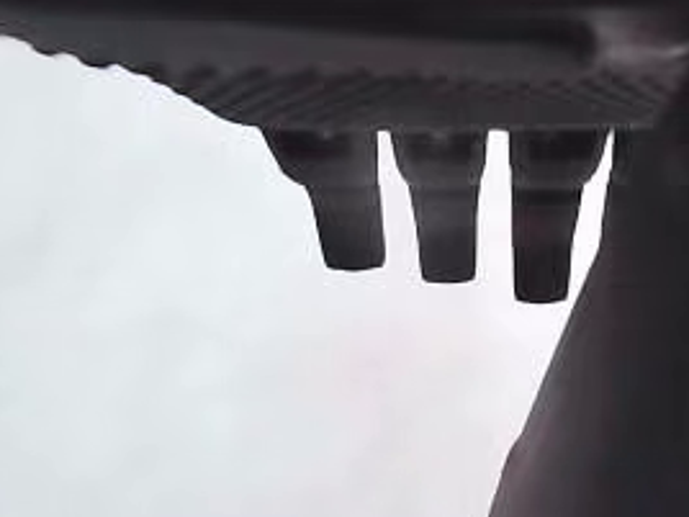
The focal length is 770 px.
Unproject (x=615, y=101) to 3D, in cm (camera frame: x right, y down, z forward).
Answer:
(2.7, -1.6, 7.6)

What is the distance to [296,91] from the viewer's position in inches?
2.90

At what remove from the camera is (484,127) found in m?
0.086

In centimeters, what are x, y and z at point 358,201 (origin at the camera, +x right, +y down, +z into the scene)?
(0.3, -1.0, 14.9)

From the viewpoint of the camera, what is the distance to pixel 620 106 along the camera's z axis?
3.02 inches

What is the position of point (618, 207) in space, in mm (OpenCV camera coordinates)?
(24, -5, 65)

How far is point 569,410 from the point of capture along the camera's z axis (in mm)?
73

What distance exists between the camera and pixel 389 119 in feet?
0.282

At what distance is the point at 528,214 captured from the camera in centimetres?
14.4

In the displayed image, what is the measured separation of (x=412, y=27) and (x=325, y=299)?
817mm

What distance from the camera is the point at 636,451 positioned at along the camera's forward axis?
0.214ft

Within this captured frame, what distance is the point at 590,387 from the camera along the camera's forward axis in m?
0.069

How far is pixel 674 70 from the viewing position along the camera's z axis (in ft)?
0.187
